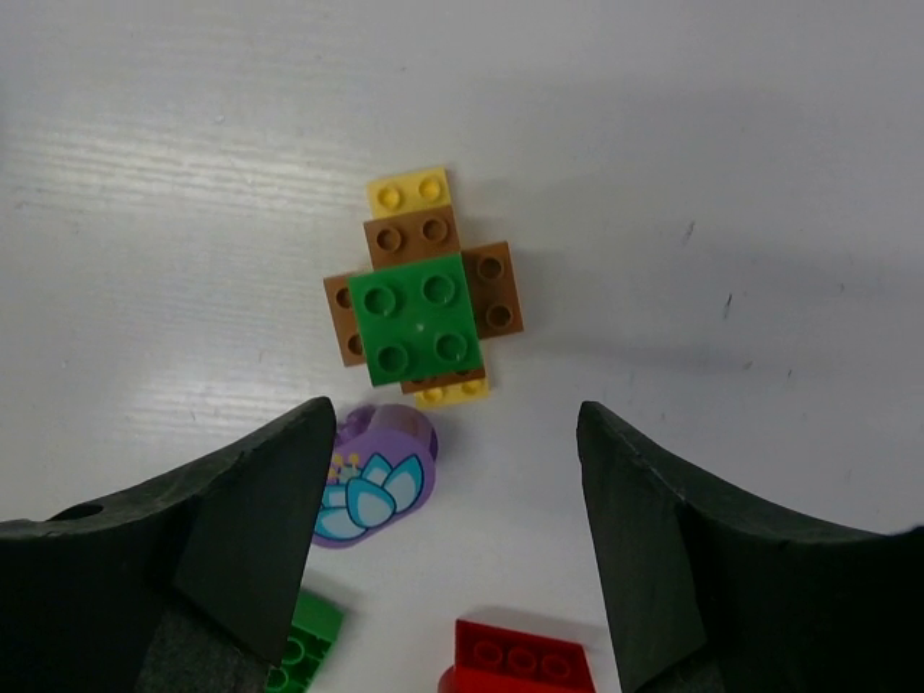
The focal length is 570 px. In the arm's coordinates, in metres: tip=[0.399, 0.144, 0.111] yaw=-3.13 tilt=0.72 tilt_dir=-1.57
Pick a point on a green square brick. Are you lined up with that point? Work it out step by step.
Green square brick: at (415, 316)
Spot straight below the gripper: (462, 352)
Offset right in the picture ≈ -0.011 m
Offset up in the picture ≈ 0.024 m
Picture right, in the arm's axes = (cos(yaw), sin(yaw)) = (cos(-3.13), sin(-3.13)) = (-1.000, -0.012)
Picture up, in the arm's axes = (-sin(yaw), cos(yaw)) = (0.012, -1.000)
Move = offset right · picture right + offset up · picture up = -0.011 · (-1.000, -0.012) + 0.024 · (0.012, -1.000) = (0.011, -0.024) m
Target = tip + move = (0.399, 0.144) + (0.011, -0.024) = (0.410, 0.120) m
Distance to move = √(0.011² + (-0.024)²) = 0.026 m
Lined up (within 0.02 m)? 0.026 ≥ 0.02, so no
